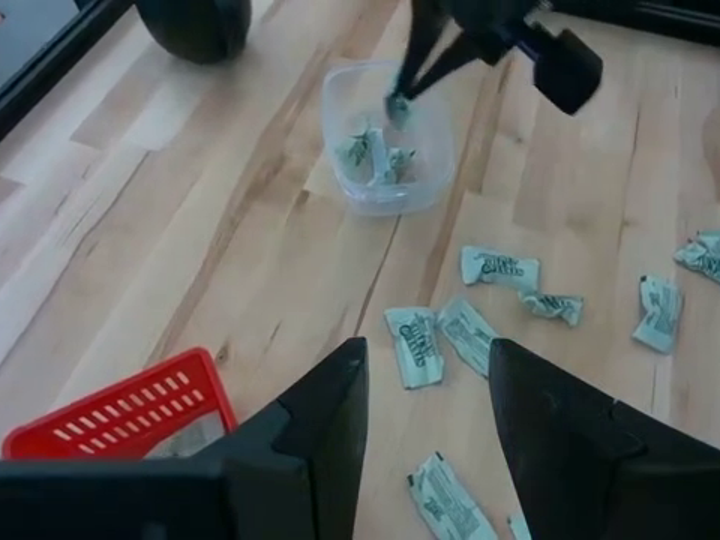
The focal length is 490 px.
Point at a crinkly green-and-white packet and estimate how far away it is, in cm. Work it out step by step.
Pixel: (488, 267)
Opposite edges: (461, 264), (538, 273)
Size in the image = √((538 - 461)² + (273 - 264)²) = 78 px
Physical size ≈ 5.9 cm
Distance from the camera = focal length × physical size / size in the image = 490 × 5.9 / 78 = 37.1 cm
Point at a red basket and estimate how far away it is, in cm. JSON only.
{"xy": [120, 420], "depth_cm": 28.9}
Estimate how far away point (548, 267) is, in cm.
38.0
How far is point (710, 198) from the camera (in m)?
0.417
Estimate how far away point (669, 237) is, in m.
0.397
